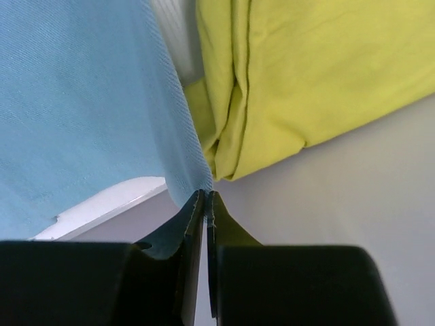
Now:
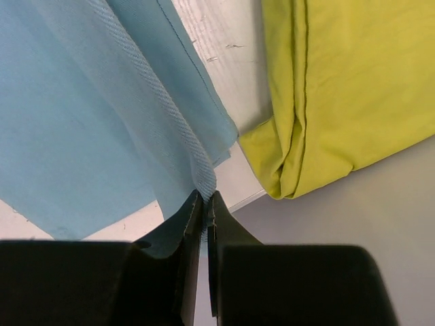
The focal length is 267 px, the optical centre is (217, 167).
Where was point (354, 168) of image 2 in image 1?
[306, 145]
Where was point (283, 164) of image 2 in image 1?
[218, 139]
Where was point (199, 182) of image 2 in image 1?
moved
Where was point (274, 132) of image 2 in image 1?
[206, 97]
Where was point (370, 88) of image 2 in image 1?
[335, 45]
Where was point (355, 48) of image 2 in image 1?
out of view
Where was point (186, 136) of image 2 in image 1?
moved
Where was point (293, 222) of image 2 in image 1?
[233, 206]
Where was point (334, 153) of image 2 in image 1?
[284, 127]
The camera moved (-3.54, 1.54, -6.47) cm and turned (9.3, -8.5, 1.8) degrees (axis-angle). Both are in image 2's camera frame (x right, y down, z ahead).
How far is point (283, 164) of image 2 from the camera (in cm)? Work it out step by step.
In image 1: (218, 139)
Lens distortion: small
Without the rotation = (218, 139) rotated by (-9.3, 8.5, -1.8) degrees = (258, 182)
Shift in x = 258 − 283 = -25 px
Pixels from centre = 258 − 217 = 41 px
Depth = (focal length × move right − pixels from centre × move ahead) / shift = (267 × (-3.54) − 41 × (-6.47)) / (-25) = (-945.18 − (-265.27)) / (-25) = -679.91 / (-25) = 27.2 cm
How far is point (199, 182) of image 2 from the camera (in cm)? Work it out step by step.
In image 1: it moved, so can't triangulate
Estimated depth ≈ 13.5 cm
